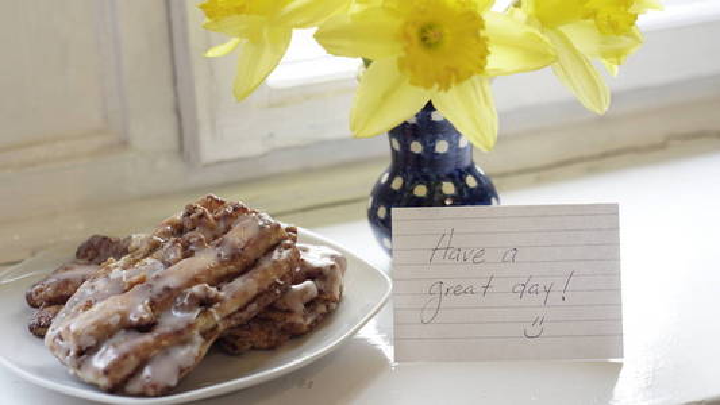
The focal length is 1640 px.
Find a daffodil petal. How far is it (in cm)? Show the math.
Pixel: (361, 34)
Endpoints: (315, 35), (397, 34)
Apparent size = √((397 - 315)² + (35 - 34)²) = 82 px
True size ≈ 4.2 cm
Depth = focal length × true size / apparent size = 1640 × 4.2 / 82 = 84.0 cm
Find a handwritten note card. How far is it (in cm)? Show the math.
Pixel: (508, 282)
Endpoints: (395, 282), (619, 282)
Apparent size = 619 - 395 = 224 px
True size ≈ 12.2 cm
Depth = focal length × true size / apparent size = 1640 × 12.2 / 224 = 89.3 cm
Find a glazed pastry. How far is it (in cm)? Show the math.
Pixel: (172, 299)
Endpoints: (69, 366), (280, 226)
Apparent size = √((280 - 69)² + (366 - 226)²) = 253 px
True size ≈ 13.0 cm
Depth = focal length × true size / apparent size = 1640 × 13.0 / 253 = 84.3 cm
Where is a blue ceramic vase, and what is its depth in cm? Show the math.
Pixel: (427, 172)
Endpoints: (368, 218), (466, 141)
Apparent size = √((466 - 368)² + (218 - 141)²) = 125 px
True size ≈ 7.3 cm
Depth = focal length × true size / apparent size = 1640 × 7.3 / 125 = 95.8 cm
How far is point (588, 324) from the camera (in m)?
0.897
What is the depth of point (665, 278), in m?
1.007
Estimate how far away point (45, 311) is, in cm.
89.4
